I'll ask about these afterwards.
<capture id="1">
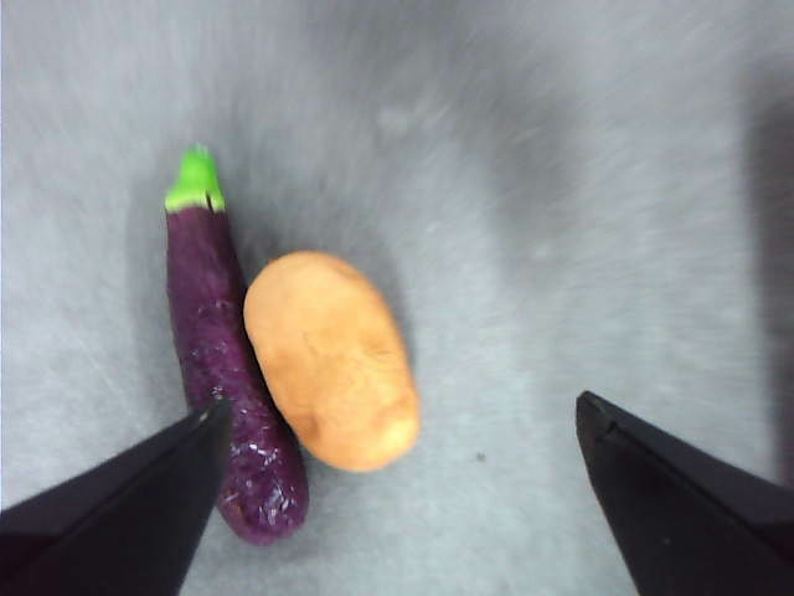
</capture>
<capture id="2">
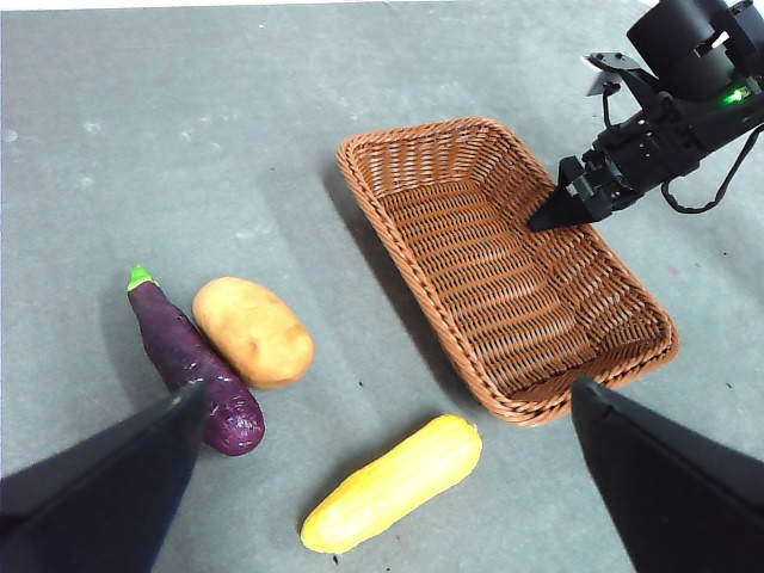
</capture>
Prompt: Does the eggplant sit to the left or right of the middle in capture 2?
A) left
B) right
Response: A) left

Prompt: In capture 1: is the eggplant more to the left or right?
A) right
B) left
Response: B) left

